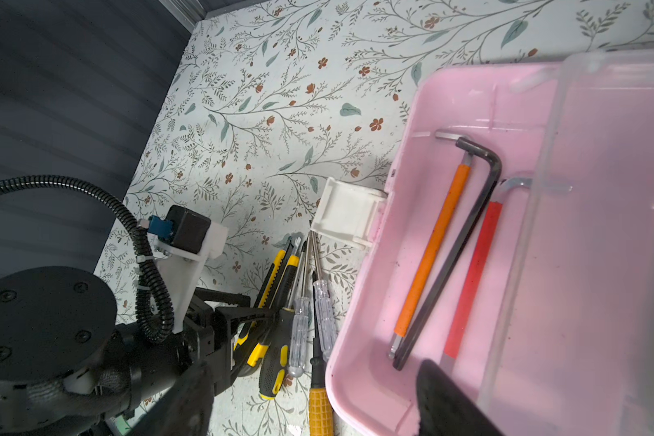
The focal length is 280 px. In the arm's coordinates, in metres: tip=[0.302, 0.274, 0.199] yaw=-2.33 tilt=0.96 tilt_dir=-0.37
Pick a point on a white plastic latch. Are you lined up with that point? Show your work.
White plastic latch: pixel (349, 212)
Spot straight below the gripper: (410, 353)
Offset right in the picture ~ -0.027 m
Offset up in the picture ~ 0.107 m
Picture right, in the arm's axes = (cos(yaw), sin(yaw)) = (cos(-2.33), sin(-2.33)) = (-0.688, -0.725)
Picture up, in the arm's axes = (-sin(yaw), cos(yaw)) = (0.725, -0.688)
Move = offset right * picture right + offset up * picture up = -0.027 * (-0.688, -0.725) + 0.107 * (0.725, -0.688) = (0.096, -0.054) m
Target = tip + move = (0.302, 0.274) + (0.096, -0.054) = (0.398, 0.220) m
Distance to move = sqrt(0.096**2 + (-0.054)**2) = 0.110 m
Lined up (within 0.02 m)? 0.110 >= 0.02, so no
